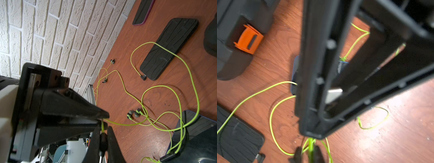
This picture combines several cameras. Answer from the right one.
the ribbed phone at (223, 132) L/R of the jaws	left
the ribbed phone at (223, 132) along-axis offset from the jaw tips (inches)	4.8
